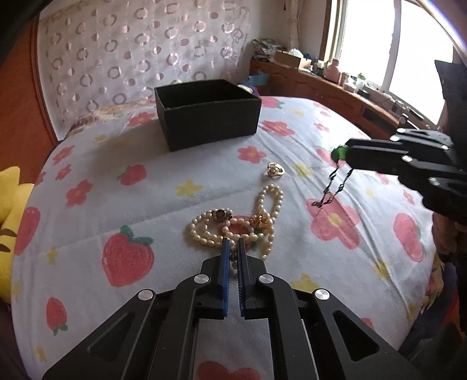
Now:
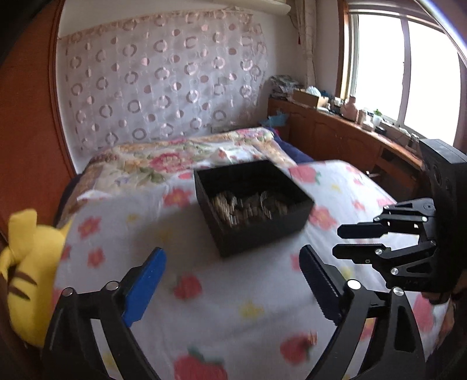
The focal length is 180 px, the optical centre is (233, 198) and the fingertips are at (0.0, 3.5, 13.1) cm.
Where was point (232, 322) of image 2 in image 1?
[167, 198]
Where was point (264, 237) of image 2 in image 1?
[209, 129]
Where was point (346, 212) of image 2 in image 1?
[307, 128]
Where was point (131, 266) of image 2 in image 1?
[89, 169]
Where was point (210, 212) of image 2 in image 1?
[163, 113]
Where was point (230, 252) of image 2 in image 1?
[177, 146]
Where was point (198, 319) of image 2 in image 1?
[136, 198]
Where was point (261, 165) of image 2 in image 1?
[220, 85]
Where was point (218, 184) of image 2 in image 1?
[177, 100]
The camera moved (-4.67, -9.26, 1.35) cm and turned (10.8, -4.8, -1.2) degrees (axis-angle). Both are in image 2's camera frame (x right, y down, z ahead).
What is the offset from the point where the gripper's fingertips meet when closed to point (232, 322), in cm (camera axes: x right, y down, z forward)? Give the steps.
Match in image 1: (167, 198)
Lens distortion: too large to triangulate
Estimated depth: about 14.8 cm
Right of the camera: about -0.1 cm
Down from the camera: about 12.2 cm
Offset = (right, down, depth) - fingertips = (-0.1, 12.2, 14.8) - (0.0, 3.5, 13.1) = (-0.1, 8.7, 1.7) cm
Between the fingers? no
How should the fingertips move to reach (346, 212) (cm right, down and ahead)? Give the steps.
Match in image 1: (307, 128)
Lens distortion: too large to triangulate
Estimated depth: about 28.1 cm
Right of the camera: about 20.6 cm
Down from the camera: about 2.4 cm
Offset = (right, down, depth) - fingertips = (20.6, 2.4, 28.1) - (0.0, 3.5, 13.1) = (20.6, -1.1, 15.0) cm
Between the fingers? no
